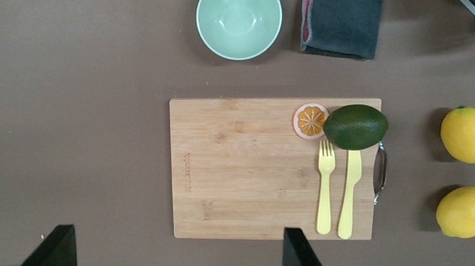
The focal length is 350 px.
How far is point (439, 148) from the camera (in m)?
0.561
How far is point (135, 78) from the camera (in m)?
0.573
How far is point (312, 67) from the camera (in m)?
0.552
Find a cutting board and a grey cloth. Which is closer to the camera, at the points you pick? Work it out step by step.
Cutting board: at (245, 174), depth ~ 57.3 cm
Grey cloth: at (344, 11), depth ~ 51.9 cm
Comparison: 51.9 < 57.3
Closer to the camera: grey cloth
